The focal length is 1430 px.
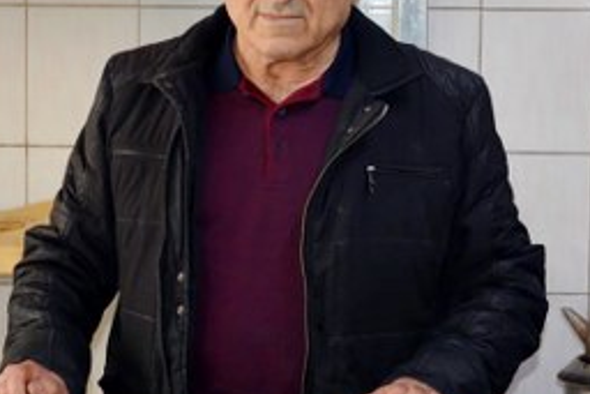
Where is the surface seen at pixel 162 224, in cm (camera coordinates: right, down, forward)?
(-21, 4, 221)

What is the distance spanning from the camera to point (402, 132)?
226cm

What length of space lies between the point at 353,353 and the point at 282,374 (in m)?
0.12

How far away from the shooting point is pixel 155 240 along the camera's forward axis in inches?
87.3

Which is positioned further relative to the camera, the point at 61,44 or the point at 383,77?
the point at 61,44

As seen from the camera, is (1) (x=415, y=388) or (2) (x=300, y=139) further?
(2) (x=300, y=139)

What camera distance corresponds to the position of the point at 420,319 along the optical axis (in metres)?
2.27

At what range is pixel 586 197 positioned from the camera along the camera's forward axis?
345 cm

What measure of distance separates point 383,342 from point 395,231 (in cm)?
17

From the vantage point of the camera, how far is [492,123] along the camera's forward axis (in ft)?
7.76

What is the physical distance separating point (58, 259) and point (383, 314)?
1.73 feet

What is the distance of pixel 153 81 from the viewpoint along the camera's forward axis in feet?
7.50

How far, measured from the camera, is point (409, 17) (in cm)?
312

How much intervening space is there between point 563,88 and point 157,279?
5.04ft

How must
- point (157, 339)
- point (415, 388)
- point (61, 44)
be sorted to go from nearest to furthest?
point (415, 388)
point (157, 339)
point (61, 44)

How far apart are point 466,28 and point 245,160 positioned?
1.29 m

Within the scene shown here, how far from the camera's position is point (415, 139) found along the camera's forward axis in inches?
89.4

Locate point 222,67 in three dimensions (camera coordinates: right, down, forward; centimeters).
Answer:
(-12, -21, 232)

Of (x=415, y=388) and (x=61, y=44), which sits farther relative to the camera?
(x=61, y=44)

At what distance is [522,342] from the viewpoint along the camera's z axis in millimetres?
2202

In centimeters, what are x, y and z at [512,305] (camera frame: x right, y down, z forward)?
(34, 17, 223)

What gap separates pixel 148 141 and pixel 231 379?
40cm

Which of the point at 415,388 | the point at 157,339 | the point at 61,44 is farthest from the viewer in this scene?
the point at 61,44
